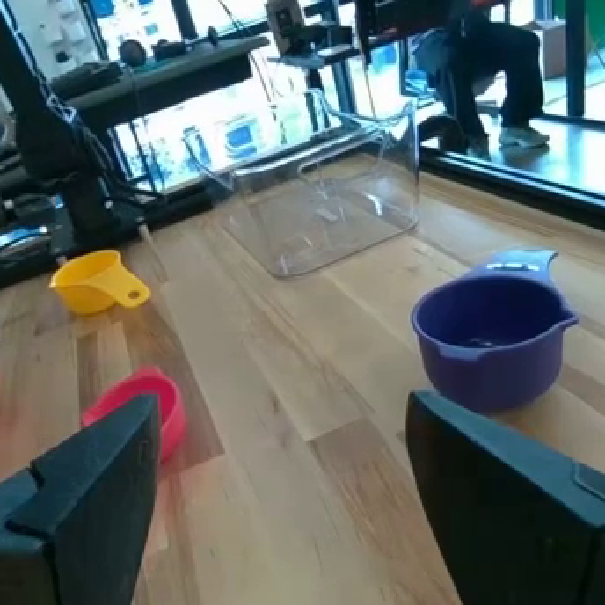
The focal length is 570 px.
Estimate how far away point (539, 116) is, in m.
2.817
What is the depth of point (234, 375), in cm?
40.2
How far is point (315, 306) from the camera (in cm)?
45.1
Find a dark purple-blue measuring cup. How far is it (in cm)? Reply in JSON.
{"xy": [493, 319], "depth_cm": 33.3}
